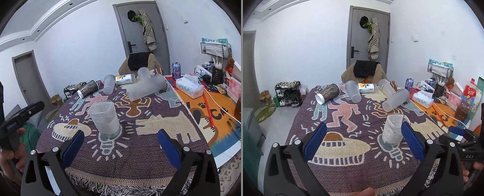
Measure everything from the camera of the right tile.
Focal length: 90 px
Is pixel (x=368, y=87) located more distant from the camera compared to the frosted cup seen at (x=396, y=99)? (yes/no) Yes.
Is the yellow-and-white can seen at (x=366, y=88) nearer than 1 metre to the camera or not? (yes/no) Yes.
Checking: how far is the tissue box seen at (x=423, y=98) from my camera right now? About 51.9 centimetres from the camera.
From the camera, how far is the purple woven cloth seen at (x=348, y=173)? Roughly 18.1 centimetres.
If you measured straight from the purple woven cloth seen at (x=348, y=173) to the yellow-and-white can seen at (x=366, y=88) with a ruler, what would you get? Just about 50.5 centimetres.
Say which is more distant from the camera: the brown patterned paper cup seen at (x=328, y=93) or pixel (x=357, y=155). The brown patterned paper cup seen at (x=328, y=93), I'd say.
